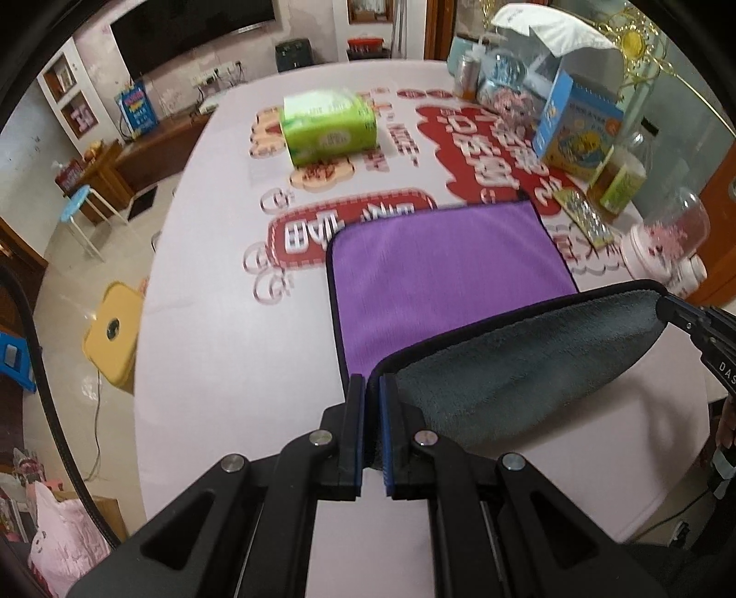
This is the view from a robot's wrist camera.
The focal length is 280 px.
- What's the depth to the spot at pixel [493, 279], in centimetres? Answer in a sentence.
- In camera coordinates, the spot at pixel [493, 279] has a depth of 28.8cm.
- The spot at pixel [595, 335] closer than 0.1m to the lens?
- no
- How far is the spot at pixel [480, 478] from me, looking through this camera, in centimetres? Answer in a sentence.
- The camera sees the spot at pixel [480, 478] at a depth of 6.3cm.
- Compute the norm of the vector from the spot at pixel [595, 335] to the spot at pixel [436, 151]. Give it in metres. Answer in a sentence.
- Measured point to point, the spot at pixel [595, 335] and the spot at pixel [436, 151] are 0.364m apart.
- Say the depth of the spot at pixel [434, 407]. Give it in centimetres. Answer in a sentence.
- The range from the camera to the spot at pixel [434, 407] is 14.0cm.
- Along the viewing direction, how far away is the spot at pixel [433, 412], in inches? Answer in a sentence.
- From the lens, the spot at pixel [433, 412] is about 5.5in away.
